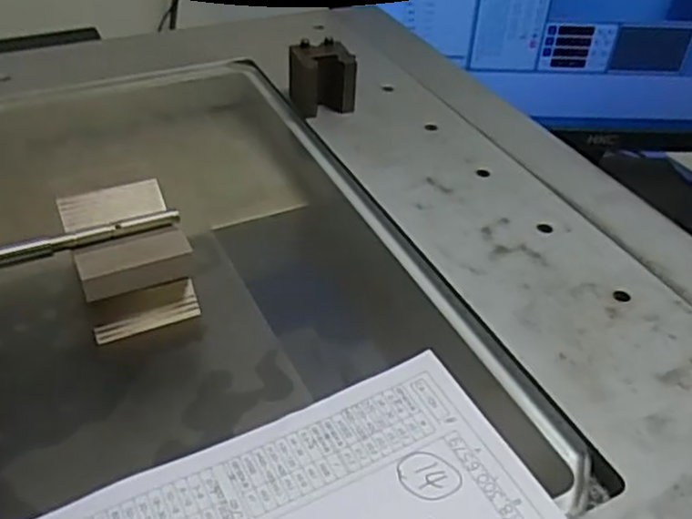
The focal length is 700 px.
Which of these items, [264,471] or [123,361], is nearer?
[264,471]

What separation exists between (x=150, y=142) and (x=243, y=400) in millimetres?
176

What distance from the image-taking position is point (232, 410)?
0.781 feet

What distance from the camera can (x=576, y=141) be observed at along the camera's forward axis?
0.638 meters

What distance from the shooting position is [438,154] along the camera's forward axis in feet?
1.200

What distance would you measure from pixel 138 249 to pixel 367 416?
0.096 m

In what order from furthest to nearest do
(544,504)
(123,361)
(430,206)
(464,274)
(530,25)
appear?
(530,25), (430,206), (464,274), (123,361), (544,504)

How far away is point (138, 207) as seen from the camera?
0.860 ft

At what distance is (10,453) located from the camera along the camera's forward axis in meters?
0.220

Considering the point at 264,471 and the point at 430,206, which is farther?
the point at 430,206

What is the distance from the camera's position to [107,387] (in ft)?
0.799

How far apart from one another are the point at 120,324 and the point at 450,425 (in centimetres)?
12.0

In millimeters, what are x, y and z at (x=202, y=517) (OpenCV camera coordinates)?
(-43, 77, 207)

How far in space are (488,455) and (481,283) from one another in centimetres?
8.7

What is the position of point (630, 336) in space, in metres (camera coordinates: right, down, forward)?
(0.112, 0.030, 0.273)

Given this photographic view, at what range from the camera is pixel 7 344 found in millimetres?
252

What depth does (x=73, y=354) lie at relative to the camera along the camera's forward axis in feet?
0.831

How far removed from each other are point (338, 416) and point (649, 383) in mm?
116

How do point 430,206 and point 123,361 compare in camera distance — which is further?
point 430,206

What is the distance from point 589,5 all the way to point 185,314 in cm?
44.7

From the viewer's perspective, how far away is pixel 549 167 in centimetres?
36.1

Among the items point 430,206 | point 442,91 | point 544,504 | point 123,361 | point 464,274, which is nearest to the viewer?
point 544,504

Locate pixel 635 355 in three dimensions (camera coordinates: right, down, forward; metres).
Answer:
(0.110, 0.037, 0.265)
